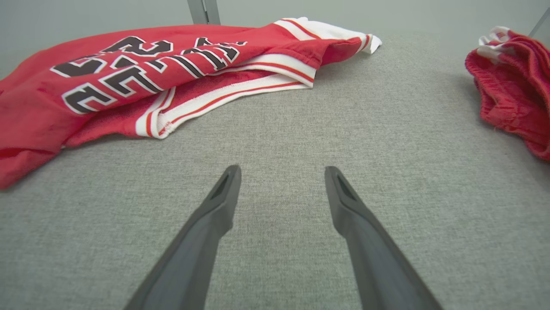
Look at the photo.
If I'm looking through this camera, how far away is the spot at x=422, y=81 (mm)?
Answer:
~220 mm
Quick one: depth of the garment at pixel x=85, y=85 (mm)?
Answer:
~148 mm
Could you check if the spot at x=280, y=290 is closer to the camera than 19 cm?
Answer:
Yep
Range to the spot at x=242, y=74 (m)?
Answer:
~0.208 m
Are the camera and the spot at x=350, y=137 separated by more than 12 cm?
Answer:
Yep
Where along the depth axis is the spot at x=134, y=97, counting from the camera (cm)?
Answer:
~16.8 cm
